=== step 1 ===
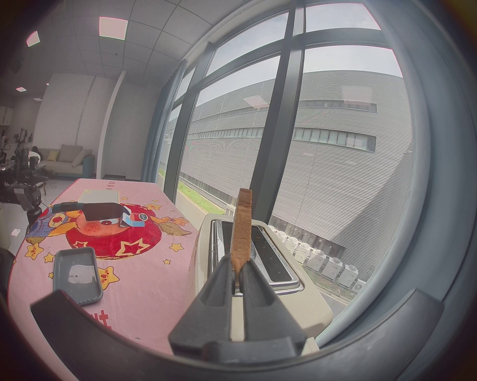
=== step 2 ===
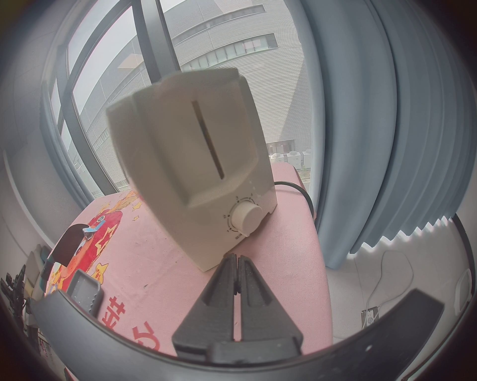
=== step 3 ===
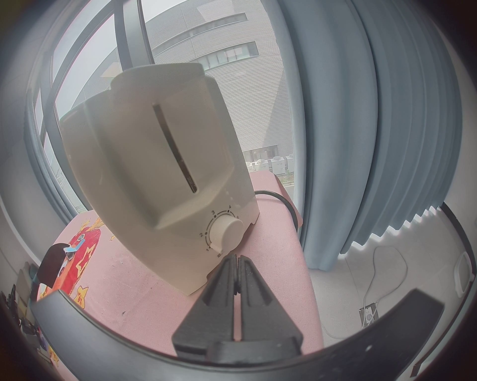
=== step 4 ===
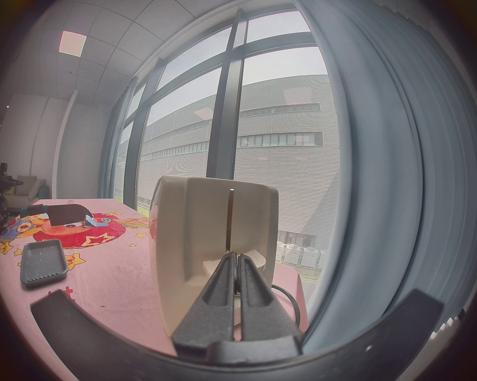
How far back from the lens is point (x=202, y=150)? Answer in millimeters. Approx. 799 mm.
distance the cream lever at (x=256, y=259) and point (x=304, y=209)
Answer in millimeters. Approx. 486 mm.
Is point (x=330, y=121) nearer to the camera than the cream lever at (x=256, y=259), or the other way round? The cream lever at (x=256, y=259).
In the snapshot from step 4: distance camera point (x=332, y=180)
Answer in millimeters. Approx. 446 mm.
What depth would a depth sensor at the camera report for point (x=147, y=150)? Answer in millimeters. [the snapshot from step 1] Approx. 2047 mm.
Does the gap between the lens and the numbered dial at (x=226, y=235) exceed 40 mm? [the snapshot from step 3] Yes.
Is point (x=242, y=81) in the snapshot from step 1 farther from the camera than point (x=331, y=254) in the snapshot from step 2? Yes.
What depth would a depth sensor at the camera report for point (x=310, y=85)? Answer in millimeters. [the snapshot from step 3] Approx. 235 mm.
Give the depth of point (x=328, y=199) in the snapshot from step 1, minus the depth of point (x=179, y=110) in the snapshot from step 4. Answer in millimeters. -531 mm.
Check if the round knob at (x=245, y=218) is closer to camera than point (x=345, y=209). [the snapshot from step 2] Yes.
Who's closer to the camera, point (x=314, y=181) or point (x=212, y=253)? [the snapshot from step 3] Point (x=212, y=253).
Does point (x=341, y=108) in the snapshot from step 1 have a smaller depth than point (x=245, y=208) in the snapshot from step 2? No.
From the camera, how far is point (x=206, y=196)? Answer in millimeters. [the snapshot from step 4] Approx. 88 mm.
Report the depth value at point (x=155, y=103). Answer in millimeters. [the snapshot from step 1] Approx. 2638 mm.
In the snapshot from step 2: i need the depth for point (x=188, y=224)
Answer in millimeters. Approx. 88 mm.
